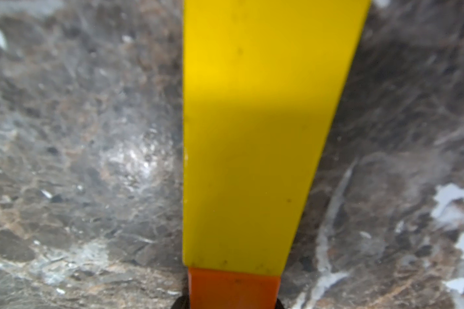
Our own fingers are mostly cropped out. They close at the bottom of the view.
How far do the arm's fingertips sit from the orange bar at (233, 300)?
=> Approximately 2.6 cm.
